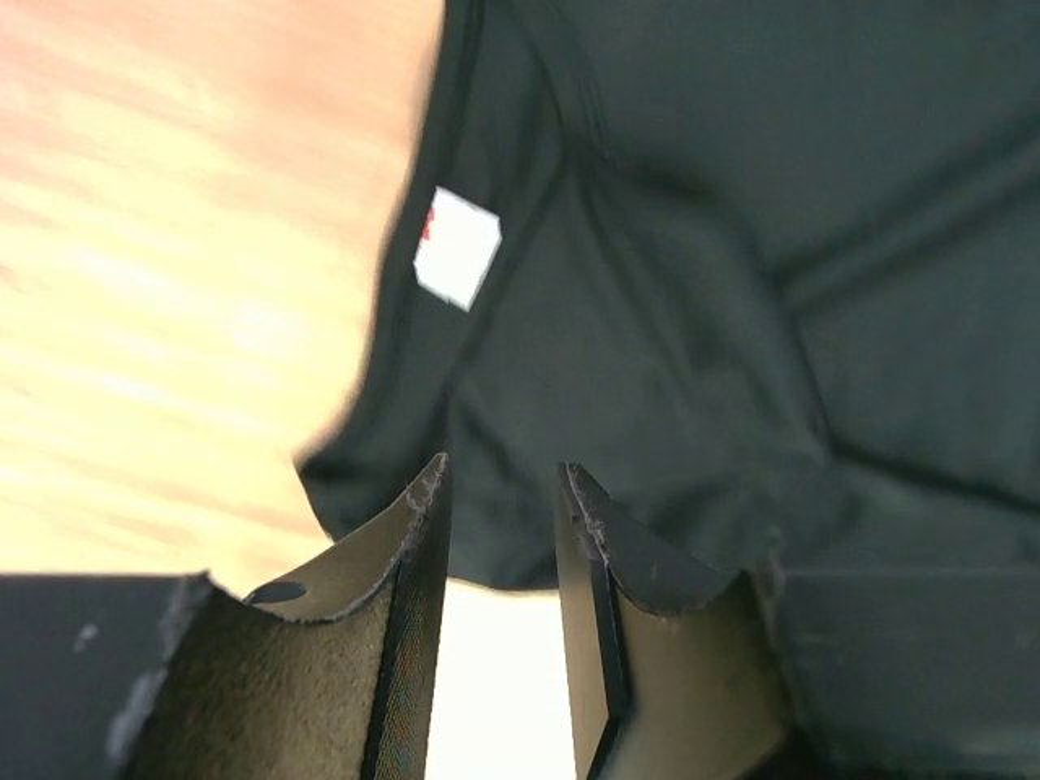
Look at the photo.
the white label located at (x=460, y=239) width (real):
2.7 cm
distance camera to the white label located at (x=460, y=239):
23.3 cm
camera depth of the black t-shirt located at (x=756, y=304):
25.1 cm
